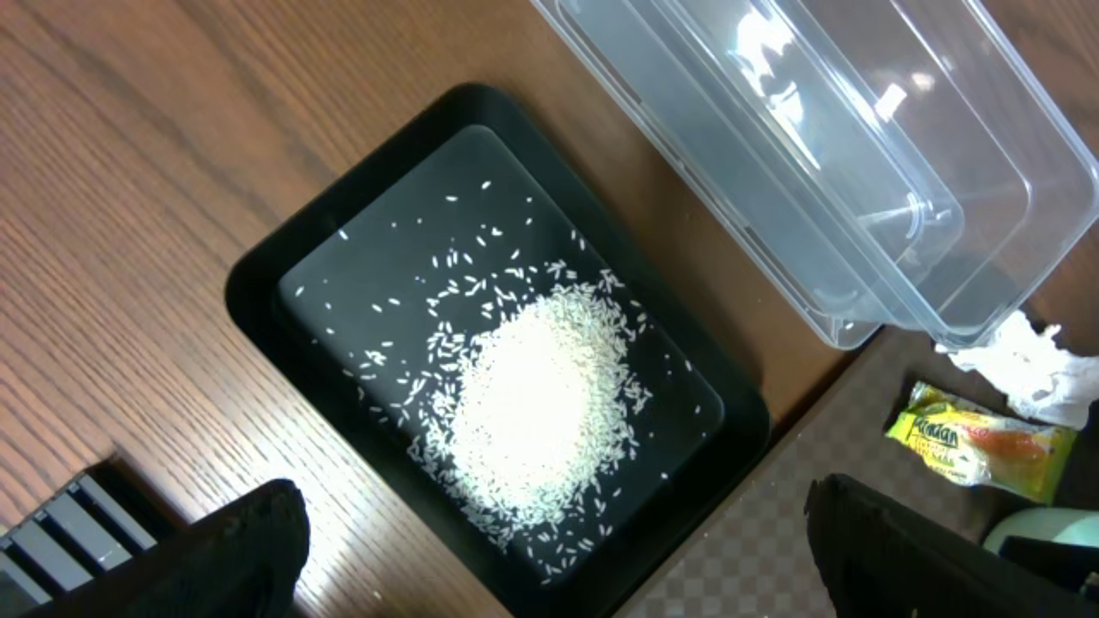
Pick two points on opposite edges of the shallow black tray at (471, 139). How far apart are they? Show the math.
True span ≈ 29.2 cm
Opposite edges: (342, 178), (683, 538)
Apparent span = √((683 - 342)² + (538 - 178)²) = 496 px
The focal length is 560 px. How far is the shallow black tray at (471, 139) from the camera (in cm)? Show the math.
Distance from the camera = focal length × true span / apparent span = 560 × 29.2 / 496 = 33.0 cm
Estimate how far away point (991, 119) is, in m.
0.310
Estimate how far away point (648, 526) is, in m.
0.344
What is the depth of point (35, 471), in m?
0.303
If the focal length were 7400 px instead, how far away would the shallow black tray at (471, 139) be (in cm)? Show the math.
Distance from the camera = focal length × true span / apparent span = 7400 × 29.2 / 496 = 435.6 cm
